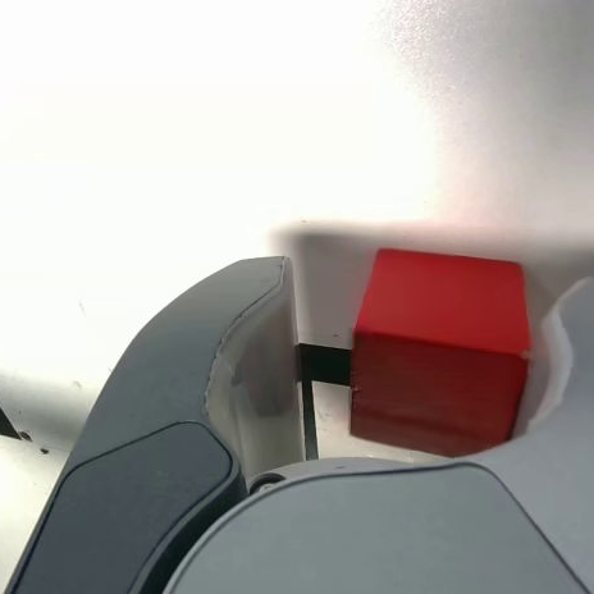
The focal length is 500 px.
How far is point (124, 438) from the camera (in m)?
0.075
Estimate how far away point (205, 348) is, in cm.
8.9
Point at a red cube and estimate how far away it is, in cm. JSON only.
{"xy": [439, 355], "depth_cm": 11.2}
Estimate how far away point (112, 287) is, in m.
0.194
